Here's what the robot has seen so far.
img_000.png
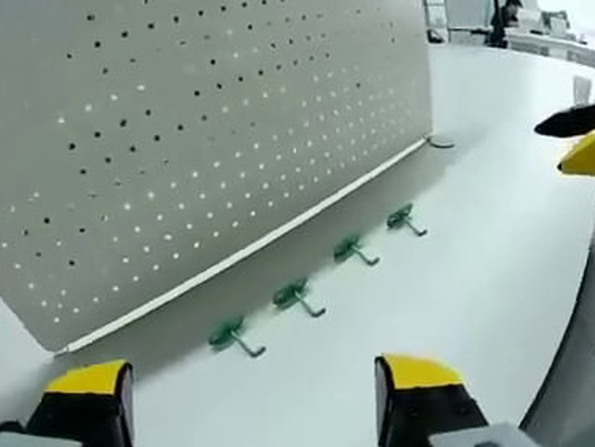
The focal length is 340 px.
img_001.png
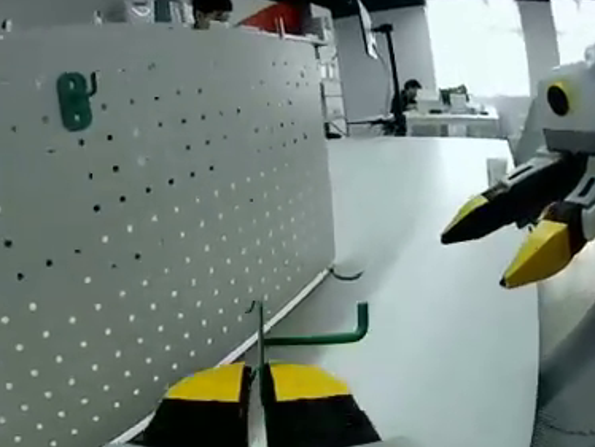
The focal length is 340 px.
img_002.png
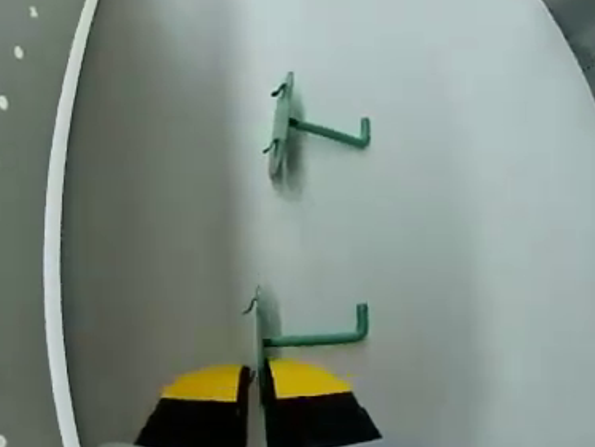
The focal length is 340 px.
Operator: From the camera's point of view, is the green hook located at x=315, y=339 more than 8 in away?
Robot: nope
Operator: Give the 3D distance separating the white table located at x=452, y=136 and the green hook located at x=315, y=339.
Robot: From the white table located at x=452, y=136 to the green hook located at x=315, y=339 it is 4.4 in.
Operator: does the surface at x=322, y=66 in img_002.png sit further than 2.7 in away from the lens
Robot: yep
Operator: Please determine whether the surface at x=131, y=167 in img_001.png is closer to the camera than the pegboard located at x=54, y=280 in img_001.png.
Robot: nope
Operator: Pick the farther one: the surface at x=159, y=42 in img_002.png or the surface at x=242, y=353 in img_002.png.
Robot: Measured from the camera, the farther of the surface at x=159, y=42 in img_002.png and the surface at x=242, y=353 in img_002.png is the surface at x=159, y=42 in img_002.png.
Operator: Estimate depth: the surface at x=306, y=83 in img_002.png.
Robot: The depth of the surface at x=306, y=83 in img_002.png is 5.8 in.
